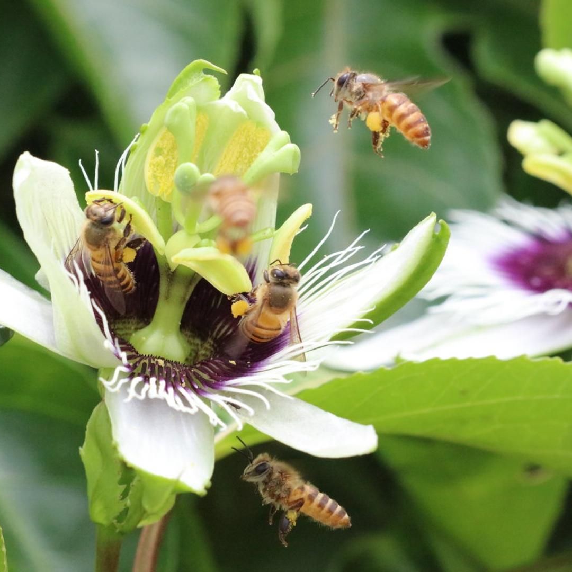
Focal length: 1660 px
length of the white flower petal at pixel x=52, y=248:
2.4 cm
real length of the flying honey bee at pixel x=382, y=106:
1.6 cm
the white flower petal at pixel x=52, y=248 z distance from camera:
18.3 cm
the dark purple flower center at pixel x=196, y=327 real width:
2.4 cm
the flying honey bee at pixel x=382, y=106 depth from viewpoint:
22.9 cm
